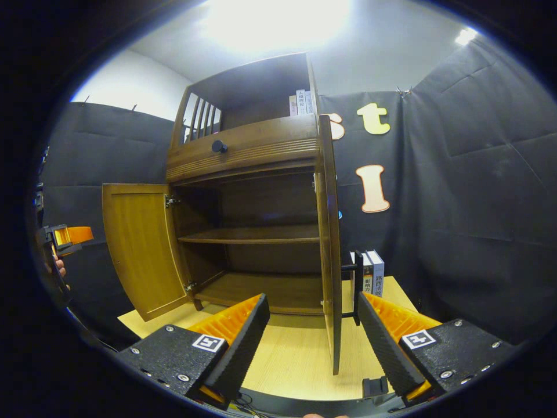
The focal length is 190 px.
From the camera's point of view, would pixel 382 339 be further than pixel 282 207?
No

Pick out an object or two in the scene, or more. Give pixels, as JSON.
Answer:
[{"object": "pale table", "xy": [299, 360]}]

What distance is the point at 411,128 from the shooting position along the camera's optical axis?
704mm

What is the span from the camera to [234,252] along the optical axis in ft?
3.04

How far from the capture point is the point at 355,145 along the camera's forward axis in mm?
842

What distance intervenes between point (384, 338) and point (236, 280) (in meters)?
0.81

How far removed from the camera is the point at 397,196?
76.6 centimetres

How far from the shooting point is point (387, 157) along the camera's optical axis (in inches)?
30.98

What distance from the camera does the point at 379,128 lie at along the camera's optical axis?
2.648 ft

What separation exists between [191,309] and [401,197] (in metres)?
1.14

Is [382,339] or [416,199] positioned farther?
[416,199]

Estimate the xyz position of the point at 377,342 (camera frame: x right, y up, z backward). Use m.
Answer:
(0.054, -0.091, -0.071)

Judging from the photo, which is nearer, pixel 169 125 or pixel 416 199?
pixel 416 199

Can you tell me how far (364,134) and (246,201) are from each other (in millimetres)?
714

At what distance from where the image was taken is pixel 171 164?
61.8 centimetres

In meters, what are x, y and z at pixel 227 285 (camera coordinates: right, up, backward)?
(-0.231, -0.366, -0.719)

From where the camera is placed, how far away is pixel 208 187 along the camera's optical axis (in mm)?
851

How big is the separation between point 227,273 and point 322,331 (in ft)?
1.83
